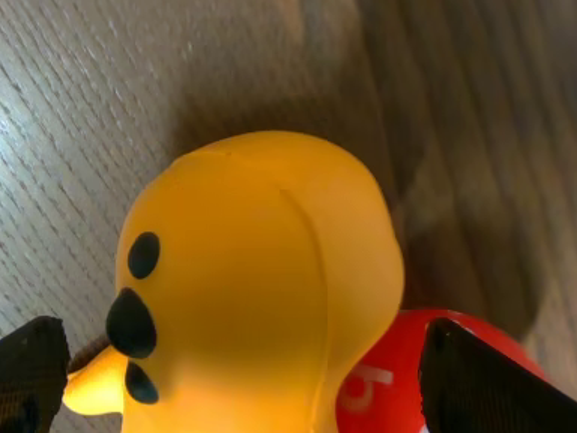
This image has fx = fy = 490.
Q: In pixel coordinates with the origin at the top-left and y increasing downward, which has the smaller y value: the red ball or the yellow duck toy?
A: The yellow duck toy.
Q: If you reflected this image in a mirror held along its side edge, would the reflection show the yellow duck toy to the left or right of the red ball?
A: Right.
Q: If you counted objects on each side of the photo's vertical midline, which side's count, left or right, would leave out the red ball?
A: Left.
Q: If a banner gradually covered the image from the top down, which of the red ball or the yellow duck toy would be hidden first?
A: The yellow duck toy.
